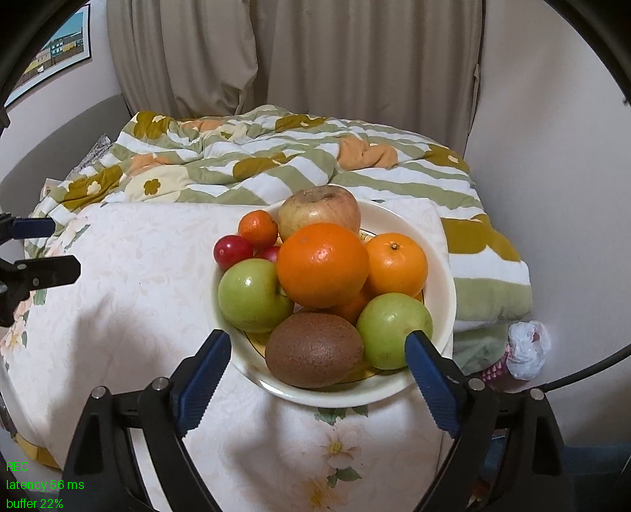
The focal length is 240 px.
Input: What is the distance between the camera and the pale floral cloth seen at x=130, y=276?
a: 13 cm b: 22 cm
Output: b
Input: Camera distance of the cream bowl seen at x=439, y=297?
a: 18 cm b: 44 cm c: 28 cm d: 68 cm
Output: a
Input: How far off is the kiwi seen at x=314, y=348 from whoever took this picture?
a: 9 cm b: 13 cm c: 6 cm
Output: b
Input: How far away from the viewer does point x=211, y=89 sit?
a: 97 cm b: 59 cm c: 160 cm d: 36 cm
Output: a
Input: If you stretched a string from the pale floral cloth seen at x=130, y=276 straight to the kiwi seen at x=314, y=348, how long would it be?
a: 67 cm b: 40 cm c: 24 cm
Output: c
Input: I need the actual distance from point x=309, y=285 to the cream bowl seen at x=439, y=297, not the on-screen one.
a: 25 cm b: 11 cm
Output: b
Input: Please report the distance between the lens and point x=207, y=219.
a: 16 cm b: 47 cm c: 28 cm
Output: c
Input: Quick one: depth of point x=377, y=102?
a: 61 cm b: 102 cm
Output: b
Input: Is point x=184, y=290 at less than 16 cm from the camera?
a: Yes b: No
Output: b
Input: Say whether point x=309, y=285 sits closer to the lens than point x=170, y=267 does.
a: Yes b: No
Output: a
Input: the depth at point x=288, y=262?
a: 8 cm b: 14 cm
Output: b
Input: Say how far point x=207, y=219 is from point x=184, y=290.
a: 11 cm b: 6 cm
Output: a
